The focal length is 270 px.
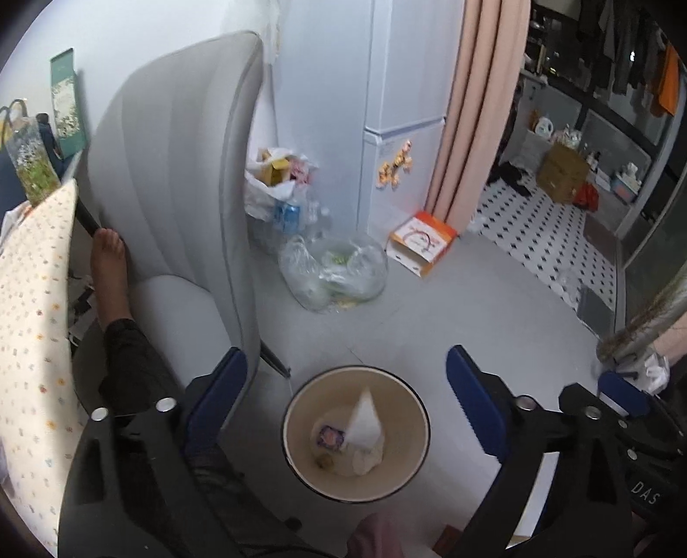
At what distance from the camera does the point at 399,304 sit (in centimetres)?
101.5

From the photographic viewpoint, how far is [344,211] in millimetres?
985

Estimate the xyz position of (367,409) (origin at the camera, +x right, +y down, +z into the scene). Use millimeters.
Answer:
(57, 314, 589)

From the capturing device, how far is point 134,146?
1.095ft

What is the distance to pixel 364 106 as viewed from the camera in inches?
25.14

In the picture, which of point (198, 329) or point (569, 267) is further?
point (569, 267)

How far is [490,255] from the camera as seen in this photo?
121.0 centimetres

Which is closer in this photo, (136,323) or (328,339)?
(136,323)

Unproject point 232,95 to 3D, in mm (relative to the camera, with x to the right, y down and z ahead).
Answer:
(-111, -183, 204)

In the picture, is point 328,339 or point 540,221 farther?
point 540,221

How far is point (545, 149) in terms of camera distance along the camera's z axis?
5.660ft

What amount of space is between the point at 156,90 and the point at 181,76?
7.4 centimetres

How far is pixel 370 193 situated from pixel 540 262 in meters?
1.10

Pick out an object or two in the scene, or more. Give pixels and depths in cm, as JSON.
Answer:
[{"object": "pink curtain", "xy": [480, 106], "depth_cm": 75.2}, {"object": "small purple-and-white wrapper", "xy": [330, 436], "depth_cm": 55.9}, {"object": "brownish scrap", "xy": [324, 462], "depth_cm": 51.8}, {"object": "fridge", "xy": [402, 106], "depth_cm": 65.8}, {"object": "waste bin", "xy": [298, 415], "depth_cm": 43.6}, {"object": "white tissue", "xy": [366, 422], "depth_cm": 57.9}]

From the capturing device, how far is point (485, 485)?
58.5 centimetres

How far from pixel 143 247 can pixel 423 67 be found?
2.953 feet

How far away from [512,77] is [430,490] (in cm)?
140.0

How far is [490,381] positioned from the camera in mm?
81
